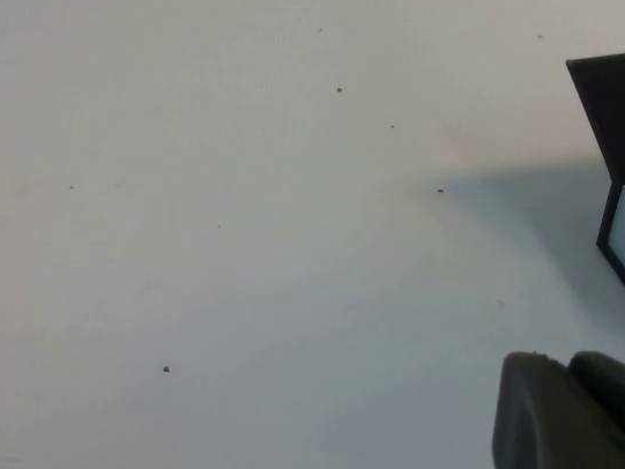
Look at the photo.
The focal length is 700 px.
**In this picture, how far from the camera is the surface at (x=469, y=65)? Use meters.**
0.435 meters.

**In this picture, how far from the camera is the white table at pixel (x=213, y=261)? Use meters.**
0.332 meters.

**In this picture, how far from the camera is the surface at (x=210, y=156)? Use meters.**
0.399 meters.

**In this picture, how far from the camera is the surface at (x=542, y=195)? Use meters.**
0.337 meters.

**In this picture, how far from the camera is the surface at (x=522, y=386)? Use meters.**
0.100 meters.

**In this picture, how far from the camera is the surface at (x=156, y=423)? Use meters.**
0.266 meters.

**Work out whether the surface at (x=607, y=393) or the surface at (x=553, y=333) is the more distant one.**
The surface at (x=553, y=333).

